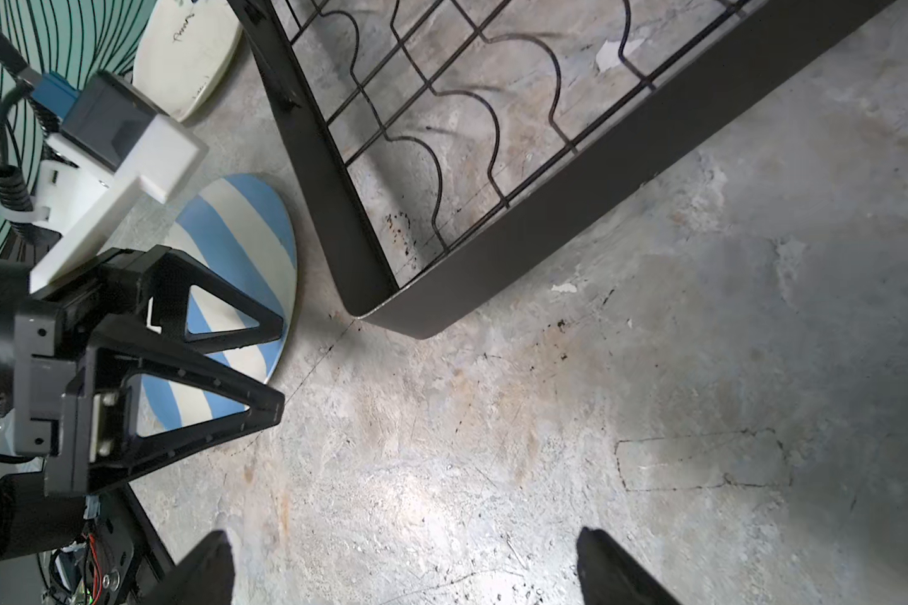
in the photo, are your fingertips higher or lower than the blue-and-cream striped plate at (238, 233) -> Lower.
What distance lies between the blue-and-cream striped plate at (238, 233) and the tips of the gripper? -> 30.6 cm.
